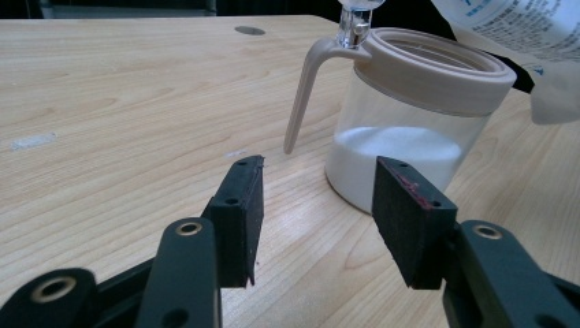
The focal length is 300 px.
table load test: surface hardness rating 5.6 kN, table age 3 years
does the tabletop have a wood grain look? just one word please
yes
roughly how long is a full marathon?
about 42.2 km
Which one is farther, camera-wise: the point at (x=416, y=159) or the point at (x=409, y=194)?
The point at (x=416, y=159).
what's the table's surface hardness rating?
the table's surface hardness rating is 5.6 kN.
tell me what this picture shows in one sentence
a dark two-fingered gripper is near a clear jar with a beige rim and handle, partly filled with something white, on a light wood-look table.
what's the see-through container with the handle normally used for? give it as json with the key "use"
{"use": "storing dry goods such as sugar or salt"}
